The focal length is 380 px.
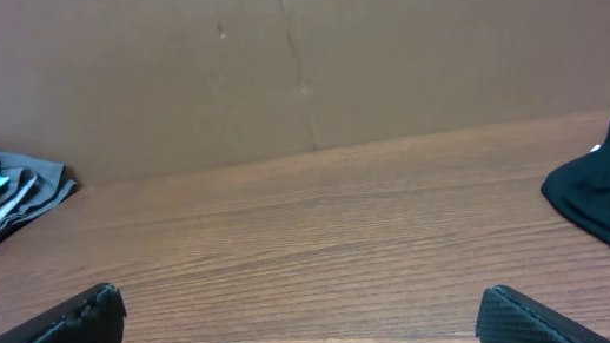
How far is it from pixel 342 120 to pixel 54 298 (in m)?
0.456

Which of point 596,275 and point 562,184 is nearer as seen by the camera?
point 596,275

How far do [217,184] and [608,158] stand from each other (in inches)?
20.28

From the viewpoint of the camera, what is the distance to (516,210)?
0.396 metres

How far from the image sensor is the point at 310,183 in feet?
1.810

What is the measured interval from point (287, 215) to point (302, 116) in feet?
0.646

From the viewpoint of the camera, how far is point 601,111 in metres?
0.544

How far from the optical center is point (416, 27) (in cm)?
53.7

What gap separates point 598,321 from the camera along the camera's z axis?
270 millimetres

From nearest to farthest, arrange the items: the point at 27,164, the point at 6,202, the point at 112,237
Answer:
the point at 112,237
the point at 6,202
the point at 27,164

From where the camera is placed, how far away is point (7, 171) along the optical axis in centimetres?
67.2

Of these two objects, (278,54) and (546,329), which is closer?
(546,329)

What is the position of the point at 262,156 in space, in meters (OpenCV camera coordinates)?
(-0.075, -0.027, 0.666)

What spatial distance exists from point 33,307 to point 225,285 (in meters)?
0.238

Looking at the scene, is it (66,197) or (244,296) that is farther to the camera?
(66,197)

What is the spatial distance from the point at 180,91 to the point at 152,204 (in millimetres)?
189

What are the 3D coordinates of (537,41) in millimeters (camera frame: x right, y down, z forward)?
(323, -180, 527)

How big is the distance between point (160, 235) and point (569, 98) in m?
0.615

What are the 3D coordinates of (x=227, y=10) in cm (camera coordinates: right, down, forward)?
(-11.3, -23.7, 55.3)

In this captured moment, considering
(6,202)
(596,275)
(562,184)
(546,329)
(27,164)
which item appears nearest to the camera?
(546,329)

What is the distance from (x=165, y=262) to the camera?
0.458 m

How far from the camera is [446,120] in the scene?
595mm

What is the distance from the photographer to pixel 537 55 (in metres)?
0.535
